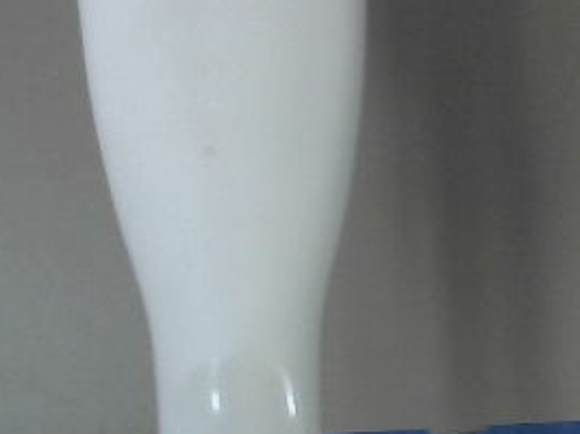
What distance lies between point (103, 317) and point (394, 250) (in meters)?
0.09

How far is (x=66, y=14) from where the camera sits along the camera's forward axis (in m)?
0.28

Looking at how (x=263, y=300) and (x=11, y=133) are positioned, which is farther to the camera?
(x=11, y=133)

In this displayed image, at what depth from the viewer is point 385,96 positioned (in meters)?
0.28

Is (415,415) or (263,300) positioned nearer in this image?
(263,300)

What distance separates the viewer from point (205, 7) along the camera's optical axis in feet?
0.47

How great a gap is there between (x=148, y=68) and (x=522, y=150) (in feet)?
0.54

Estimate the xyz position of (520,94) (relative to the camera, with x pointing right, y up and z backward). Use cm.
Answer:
(6.1, 3.2, -28.6)

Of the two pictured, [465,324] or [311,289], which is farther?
[465,324]

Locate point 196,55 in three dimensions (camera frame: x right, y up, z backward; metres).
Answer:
(-0.013, 0.023, -0.144)

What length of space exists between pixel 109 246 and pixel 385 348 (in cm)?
8.5

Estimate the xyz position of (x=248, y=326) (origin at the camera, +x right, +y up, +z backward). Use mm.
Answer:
(-6, -16, -143)

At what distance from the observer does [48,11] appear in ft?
0.90

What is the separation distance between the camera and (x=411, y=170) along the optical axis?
0.944 ft

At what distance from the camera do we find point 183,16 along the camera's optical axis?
5.66 inches

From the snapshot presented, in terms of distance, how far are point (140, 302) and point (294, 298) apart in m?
0.15

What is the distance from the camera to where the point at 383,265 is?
11.46 inches

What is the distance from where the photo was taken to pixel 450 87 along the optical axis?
285 mm

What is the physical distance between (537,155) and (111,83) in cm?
16.9

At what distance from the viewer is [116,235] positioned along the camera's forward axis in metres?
0.28

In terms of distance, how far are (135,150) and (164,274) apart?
0.02 meters
